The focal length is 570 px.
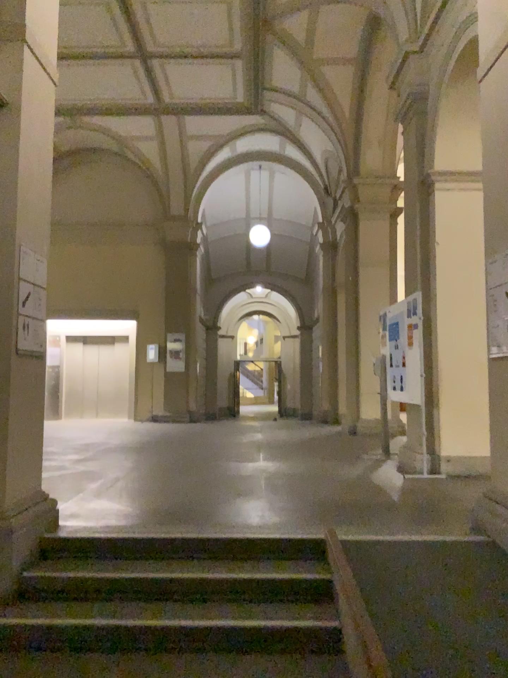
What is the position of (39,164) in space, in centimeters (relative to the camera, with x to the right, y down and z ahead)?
(-136, -107, 361)

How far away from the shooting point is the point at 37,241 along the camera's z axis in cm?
352

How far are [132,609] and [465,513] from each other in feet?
7.60

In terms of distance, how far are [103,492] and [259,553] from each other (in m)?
1.83

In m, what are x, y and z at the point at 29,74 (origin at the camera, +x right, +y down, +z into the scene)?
(-1.43, -1.64, 3.60)

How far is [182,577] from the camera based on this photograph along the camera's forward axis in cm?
340

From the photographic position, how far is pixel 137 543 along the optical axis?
3.65 meters

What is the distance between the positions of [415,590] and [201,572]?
1300 millimetres

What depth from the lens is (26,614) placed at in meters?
2.96

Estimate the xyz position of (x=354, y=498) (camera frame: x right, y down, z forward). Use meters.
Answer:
(0.88, 1.44, 4.89)

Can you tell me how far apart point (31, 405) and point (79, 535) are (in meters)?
0.95

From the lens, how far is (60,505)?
177 inches

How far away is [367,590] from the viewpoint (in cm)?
282

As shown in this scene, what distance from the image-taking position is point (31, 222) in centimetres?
349

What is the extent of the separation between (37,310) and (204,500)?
2192 mm

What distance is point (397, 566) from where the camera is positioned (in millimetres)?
3131

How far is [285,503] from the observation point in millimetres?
4738

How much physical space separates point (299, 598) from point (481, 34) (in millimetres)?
3832
